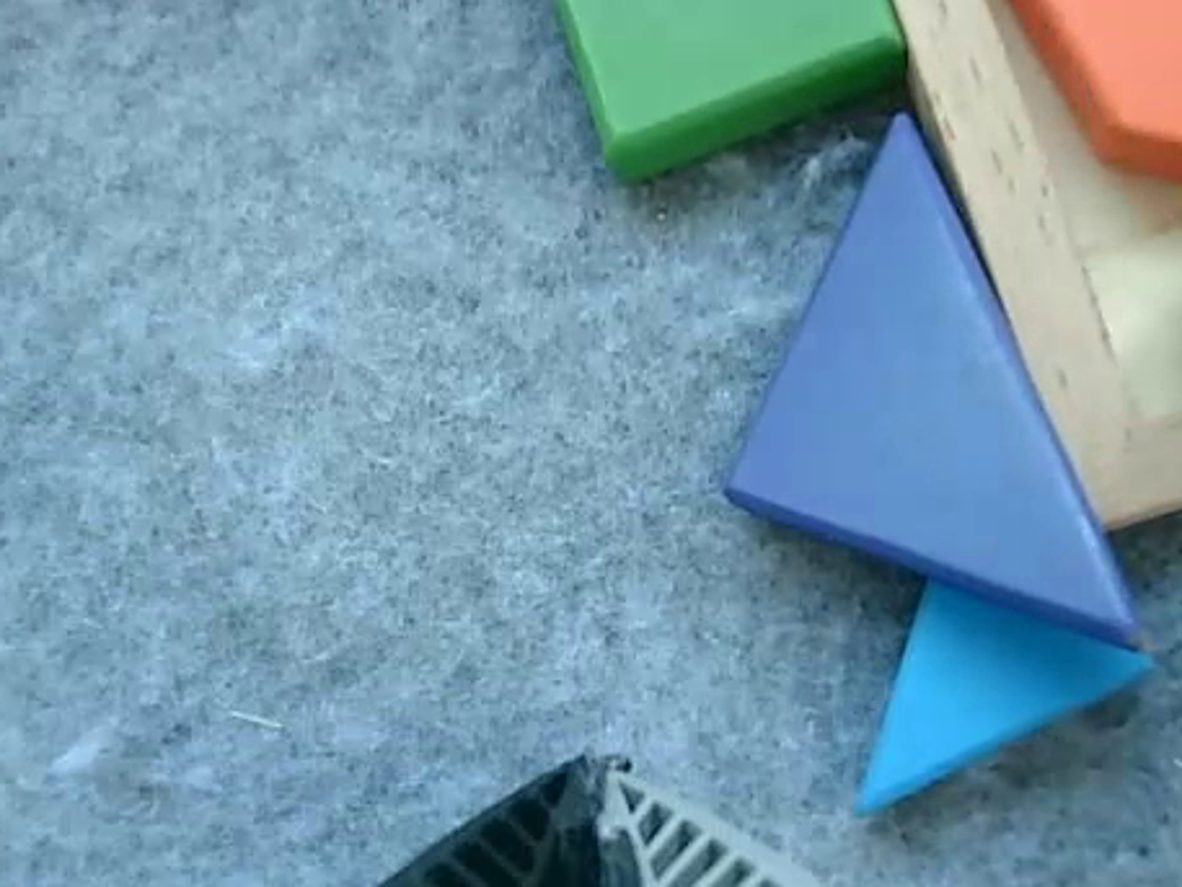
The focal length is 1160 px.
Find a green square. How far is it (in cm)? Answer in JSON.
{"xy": [720, 63], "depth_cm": 13.2}
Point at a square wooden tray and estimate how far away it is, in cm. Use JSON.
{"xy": [1136, 345], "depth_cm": 12.5}
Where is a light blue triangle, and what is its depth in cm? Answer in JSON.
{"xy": [981, 691], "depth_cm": 12.1}
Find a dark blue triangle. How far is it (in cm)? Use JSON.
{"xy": [937, 409], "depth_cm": 12.0}
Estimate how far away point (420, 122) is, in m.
0.148
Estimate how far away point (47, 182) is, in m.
0.155
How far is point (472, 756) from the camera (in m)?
0.139
